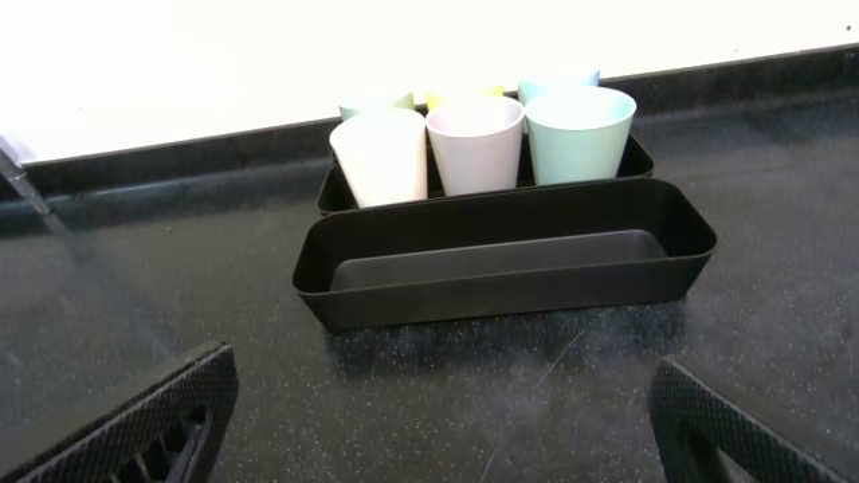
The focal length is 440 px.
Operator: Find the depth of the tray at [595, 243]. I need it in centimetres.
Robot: 32.7 centimetres
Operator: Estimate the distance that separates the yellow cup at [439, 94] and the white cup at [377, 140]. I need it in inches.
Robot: 3.2 inches
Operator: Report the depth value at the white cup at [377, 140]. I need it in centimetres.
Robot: 36.6 centimetres
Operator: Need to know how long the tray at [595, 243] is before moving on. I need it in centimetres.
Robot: 26.4 centimetres
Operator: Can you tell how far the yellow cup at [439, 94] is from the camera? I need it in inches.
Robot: 15.8 inches
